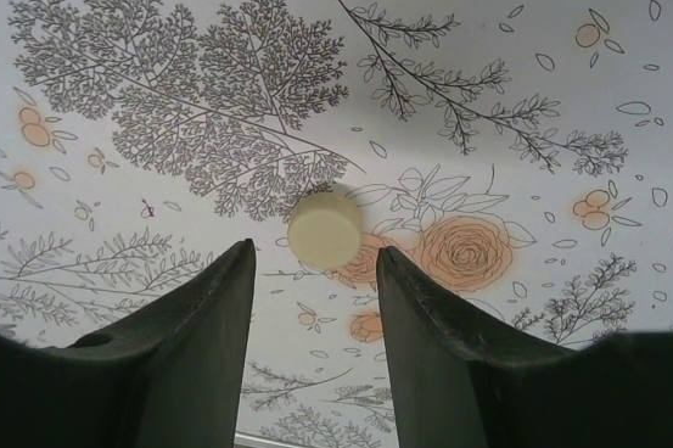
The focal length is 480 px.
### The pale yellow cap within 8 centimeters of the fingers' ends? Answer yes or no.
Yes

